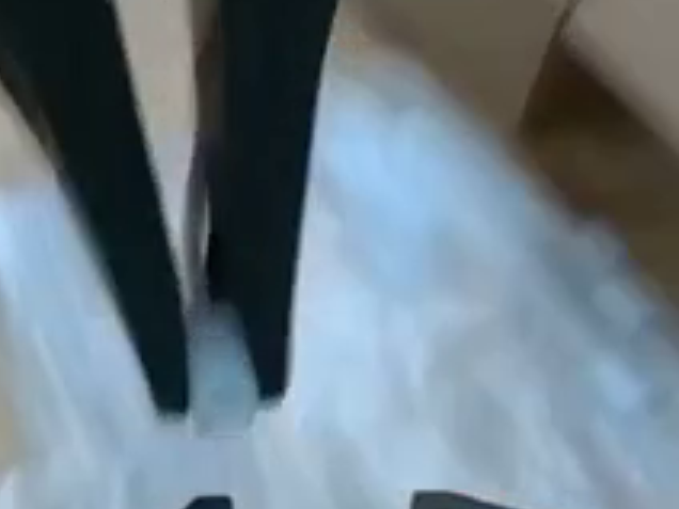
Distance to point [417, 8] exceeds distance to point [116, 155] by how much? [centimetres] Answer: around 24.1 centimetres
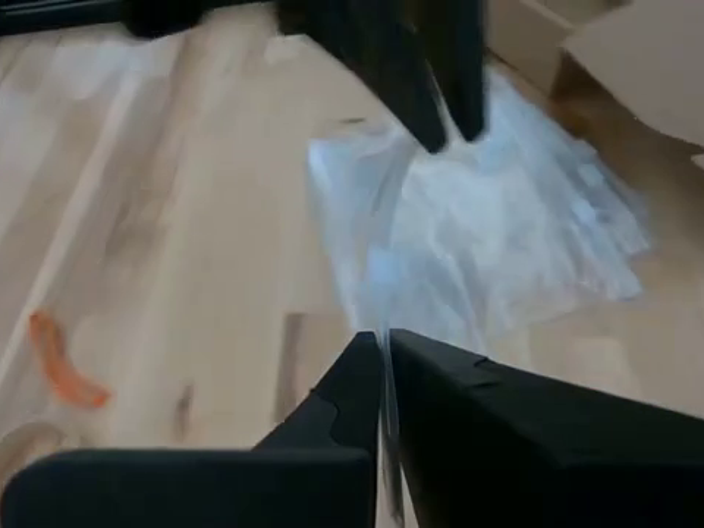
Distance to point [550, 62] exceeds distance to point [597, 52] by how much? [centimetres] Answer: around 5.2 centimetres
